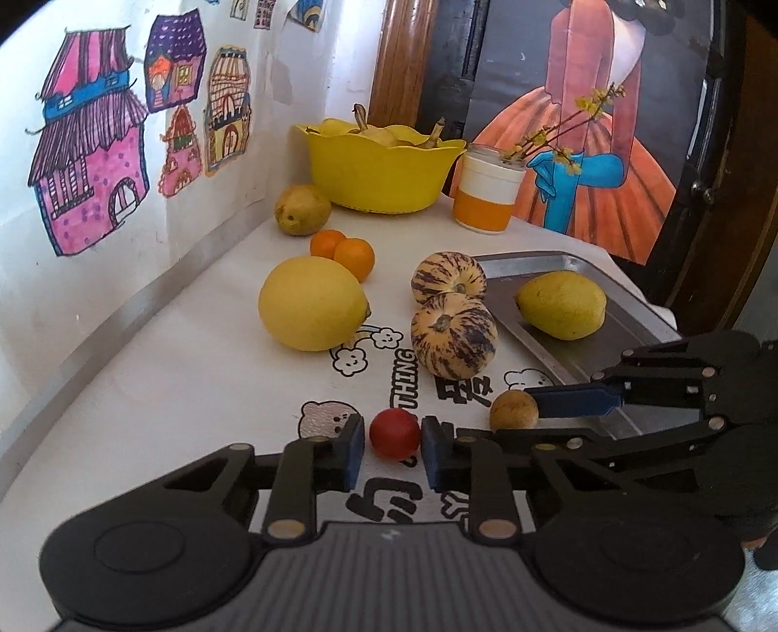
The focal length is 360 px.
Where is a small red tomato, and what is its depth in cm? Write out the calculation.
Location: (394, 433)
Opposite edges: (389, 460), (400, 408)
Size in the image = √((400 - 389)² + (460 - 408)²) = 53 px
Actual size ≈ 2.4 cm
Depth = focal length · actual size / size in the image = 360 · 2.4 / 53 = 16.3 cm
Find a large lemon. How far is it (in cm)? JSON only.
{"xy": [311, 304], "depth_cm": 18.4}
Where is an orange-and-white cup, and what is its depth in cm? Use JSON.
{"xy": [489, 195], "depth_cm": 40.2}
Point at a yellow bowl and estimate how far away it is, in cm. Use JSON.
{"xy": [384, 170], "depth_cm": 35.2}
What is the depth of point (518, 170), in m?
0.385
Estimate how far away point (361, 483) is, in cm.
14.8
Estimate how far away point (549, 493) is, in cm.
7.1
